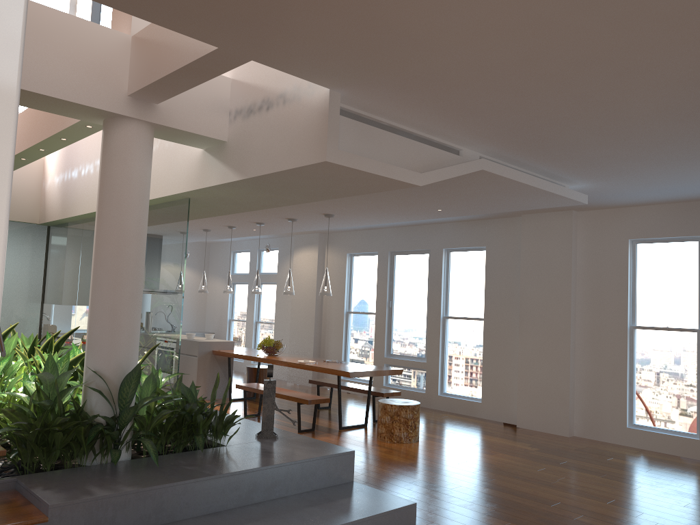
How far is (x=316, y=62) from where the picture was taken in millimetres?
3255

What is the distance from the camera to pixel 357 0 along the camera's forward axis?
258 centimetres

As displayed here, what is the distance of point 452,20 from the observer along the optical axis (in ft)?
8.90

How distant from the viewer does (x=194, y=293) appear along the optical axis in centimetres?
1339

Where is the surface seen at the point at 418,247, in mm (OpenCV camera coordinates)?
(1037, -235, 9244)

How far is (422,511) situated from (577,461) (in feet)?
8.04

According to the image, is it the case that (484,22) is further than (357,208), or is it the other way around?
(357,208)

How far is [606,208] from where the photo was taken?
23.5ft

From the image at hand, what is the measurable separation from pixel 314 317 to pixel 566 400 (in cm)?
477

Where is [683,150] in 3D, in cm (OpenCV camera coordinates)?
(253, -85, 459)

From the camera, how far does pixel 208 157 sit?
15.2ft

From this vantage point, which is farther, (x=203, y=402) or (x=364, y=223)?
(x=364, y=223)

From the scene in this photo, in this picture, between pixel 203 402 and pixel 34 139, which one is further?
pixel 34 139

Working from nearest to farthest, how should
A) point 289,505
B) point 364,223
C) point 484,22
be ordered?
point 484,22 → point 289,505 → point 364,223

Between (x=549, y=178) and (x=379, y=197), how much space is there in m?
1.63

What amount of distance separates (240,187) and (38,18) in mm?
1660

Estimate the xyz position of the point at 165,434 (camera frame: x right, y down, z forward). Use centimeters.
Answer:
(-124, 115, 406)

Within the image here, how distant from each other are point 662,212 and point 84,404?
6079mm

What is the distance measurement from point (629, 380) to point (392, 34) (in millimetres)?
5529

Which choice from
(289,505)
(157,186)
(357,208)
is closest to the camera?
(289,505)

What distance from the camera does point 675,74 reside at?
319 cm

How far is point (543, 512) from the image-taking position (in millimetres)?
4360

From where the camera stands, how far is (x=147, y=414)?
4.03m
